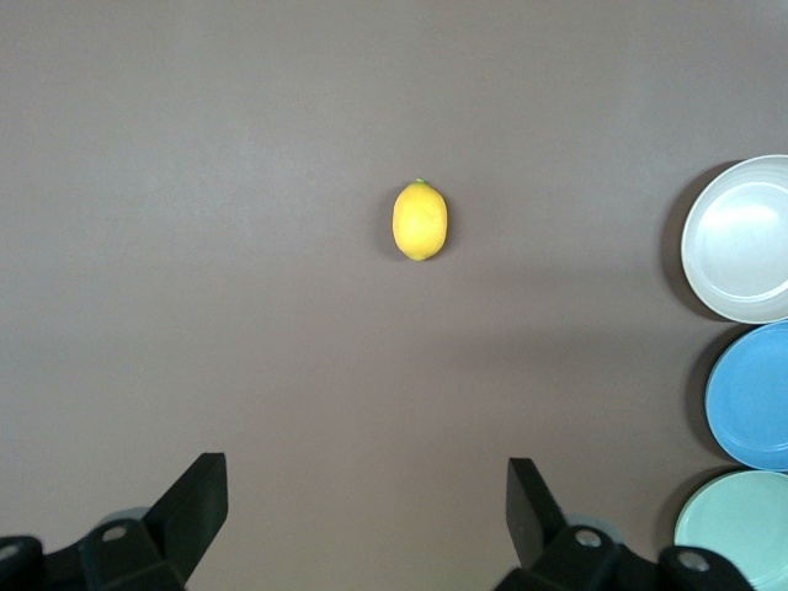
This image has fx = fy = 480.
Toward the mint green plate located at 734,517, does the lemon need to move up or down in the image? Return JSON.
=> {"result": "down"}
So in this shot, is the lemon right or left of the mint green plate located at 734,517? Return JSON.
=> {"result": "left"}
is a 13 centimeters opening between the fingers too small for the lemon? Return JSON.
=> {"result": false}
